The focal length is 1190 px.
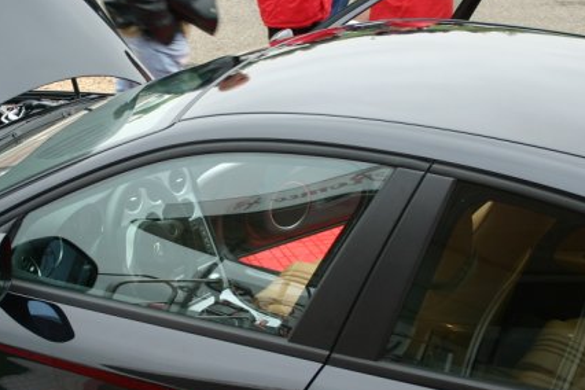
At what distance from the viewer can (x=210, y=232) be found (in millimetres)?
2829

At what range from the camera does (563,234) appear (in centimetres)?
237

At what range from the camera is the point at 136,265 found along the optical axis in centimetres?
281

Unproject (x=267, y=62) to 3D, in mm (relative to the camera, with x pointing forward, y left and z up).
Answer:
(3149, 68, 350)

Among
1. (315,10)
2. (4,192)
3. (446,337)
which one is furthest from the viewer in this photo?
(315,10)

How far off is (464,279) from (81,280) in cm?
93

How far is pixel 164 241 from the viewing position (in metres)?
2.83

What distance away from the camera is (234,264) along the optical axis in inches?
110

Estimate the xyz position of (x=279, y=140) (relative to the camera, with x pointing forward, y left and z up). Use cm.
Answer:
(262, 3, 12)

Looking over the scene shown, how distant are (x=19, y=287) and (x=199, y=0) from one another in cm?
271

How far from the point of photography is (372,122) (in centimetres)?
258

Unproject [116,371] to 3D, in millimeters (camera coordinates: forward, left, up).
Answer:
(2676, 401, -402)

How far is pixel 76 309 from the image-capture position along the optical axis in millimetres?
2773

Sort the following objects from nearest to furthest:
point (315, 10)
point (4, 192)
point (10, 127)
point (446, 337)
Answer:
point (446, 337), point (4, 192), point (10, 127), point (315, 10)

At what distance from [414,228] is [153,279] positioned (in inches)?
26.8

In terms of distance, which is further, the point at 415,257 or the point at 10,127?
the point at 10,127

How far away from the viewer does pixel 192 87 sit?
312 cm

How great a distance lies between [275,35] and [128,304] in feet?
13.5

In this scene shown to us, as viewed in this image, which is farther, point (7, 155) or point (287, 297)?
point (7, 155)

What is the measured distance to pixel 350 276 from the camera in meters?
2.49

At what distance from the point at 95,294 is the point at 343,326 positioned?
2.12 ft

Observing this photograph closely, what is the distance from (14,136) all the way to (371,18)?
144 cm

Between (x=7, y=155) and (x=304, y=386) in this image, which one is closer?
(x=304, y=386)
